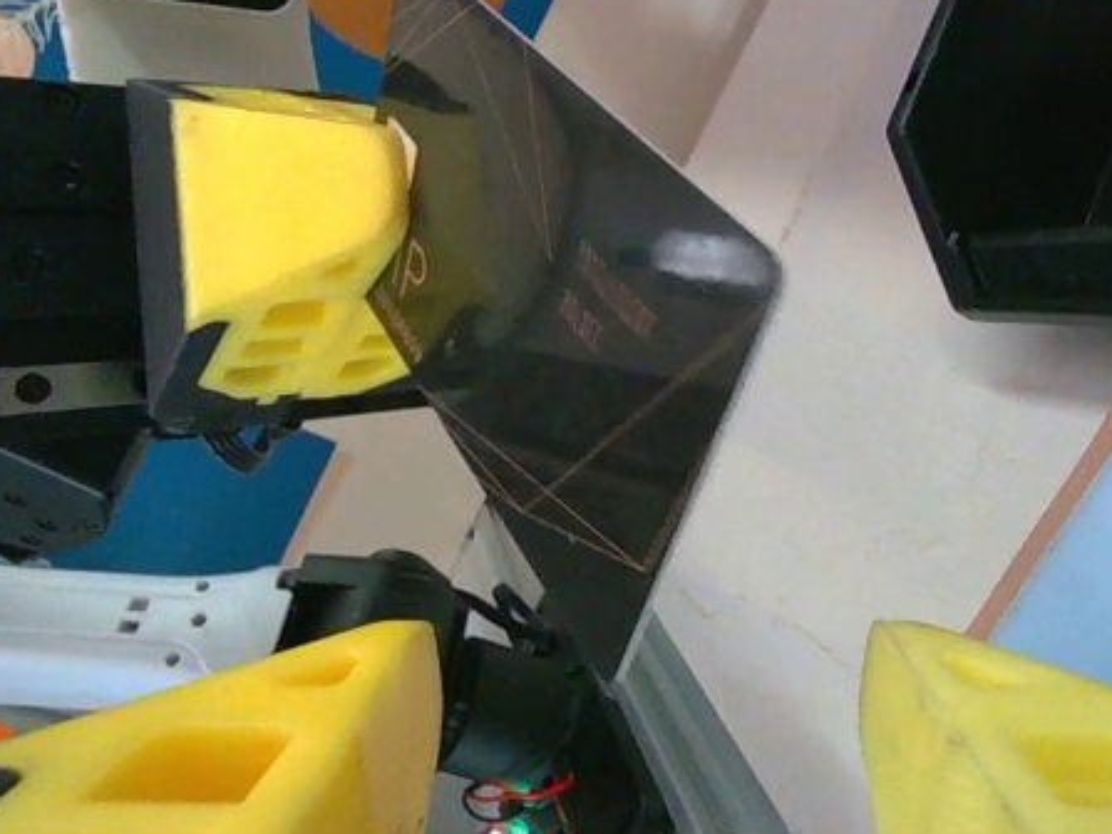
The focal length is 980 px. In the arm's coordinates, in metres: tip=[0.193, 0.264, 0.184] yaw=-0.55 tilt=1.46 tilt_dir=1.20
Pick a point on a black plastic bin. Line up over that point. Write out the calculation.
Black plastic bin: at (1080, 150)
Where the gripper would land: (652, 671)
Error right in the picture ≈ 0.016 m
Error up in the picture ≈ 0.229 m
Picture right, in the arm's axes = (cos(yaw), sin(yaw)) = (cos(-0.55), sin(-0.55)) = (0.853, -0.523)
Picture up, in the arm's axes = (-sin(yaw), cos(yaw)) = (0.523, 0.853)
Move = error right × picture right + error up × picture up = 0.016 × (0.853, -0.523) + 0.229 × (0.523, 0.853) = (0.133, 0.187) m
New position = tip + move = (0.193, 0.264) + (0.133, 0.187) = (0.326, 0.451) m
Distance to move = √(0.133² + 0.187²) = 0.229 m
Lined up before moving (within 0.02 m)? 0.229 ≥ 0.02, so no
